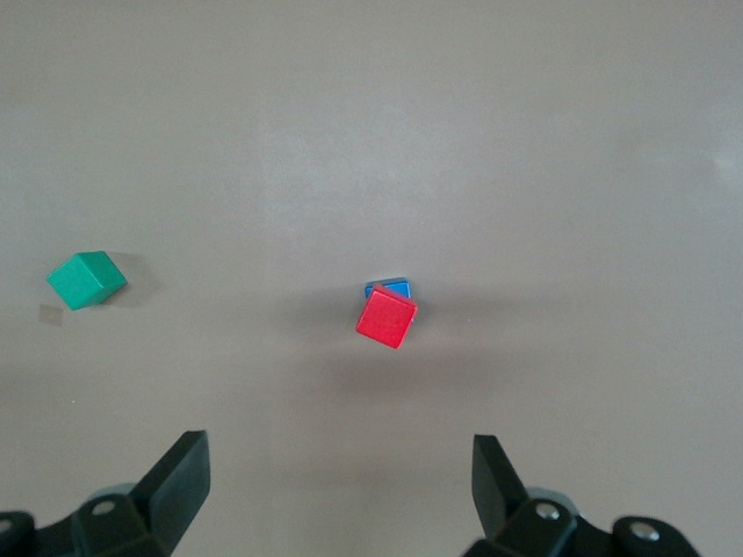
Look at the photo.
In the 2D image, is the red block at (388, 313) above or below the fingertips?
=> above
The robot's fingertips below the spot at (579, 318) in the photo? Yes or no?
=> yes
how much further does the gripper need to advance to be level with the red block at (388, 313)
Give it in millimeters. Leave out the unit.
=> 294
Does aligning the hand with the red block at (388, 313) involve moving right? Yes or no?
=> yes
